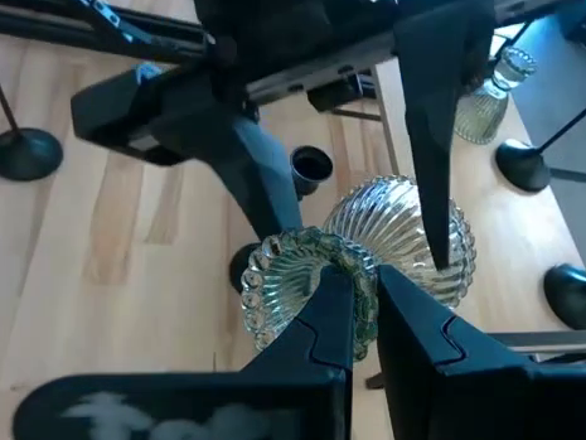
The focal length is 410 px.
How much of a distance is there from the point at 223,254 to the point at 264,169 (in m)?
0.333

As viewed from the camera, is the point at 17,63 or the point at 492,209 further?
the point at 17,63

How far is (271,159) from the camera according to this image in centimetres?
16.0

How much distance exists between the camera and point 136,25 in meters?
0.587

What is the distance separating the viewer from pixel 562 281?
0.362 m

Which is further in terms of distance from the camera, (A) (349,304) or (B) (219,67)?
(B) (219,67)

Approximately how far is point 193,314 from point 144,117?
0.310 metres

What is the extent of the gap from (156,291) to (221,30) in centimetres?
34.0

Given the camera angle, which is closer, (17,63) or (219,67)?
(219,67)

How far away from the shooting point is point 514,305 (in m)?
0.351

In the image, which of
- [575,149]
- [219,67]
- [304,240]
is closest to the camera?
[304,240]

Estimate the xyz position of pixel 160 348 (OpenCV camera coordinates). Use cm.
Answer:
(-12.6, 12.4, 40.7)

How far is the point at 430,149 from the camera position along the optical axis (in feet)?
0.402

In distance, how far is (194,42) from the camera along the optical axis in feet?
1.960

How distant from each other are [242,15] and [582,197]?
2.417m

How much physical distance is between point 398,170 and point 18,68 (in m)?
0.478

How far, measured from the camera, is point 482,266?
0.364 meters

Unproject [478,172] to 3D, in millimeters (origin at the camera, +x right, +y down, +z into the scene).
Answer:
(200, -52, 426)

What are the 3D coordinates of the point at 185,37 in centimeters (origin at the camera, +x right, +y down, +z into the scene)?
(-15.1, -26.1, 59.8)

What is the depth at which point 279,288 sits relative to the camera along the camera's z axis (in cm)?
12.2

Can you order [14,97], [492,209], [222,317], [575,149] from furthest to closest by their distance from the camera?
1. [575,149]
2. [14,97]
3. [222,317]
4. [492,209]

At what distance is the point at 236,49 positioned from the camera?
14.5 centimetres

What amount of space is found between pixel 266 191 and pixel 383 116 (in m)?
0.329
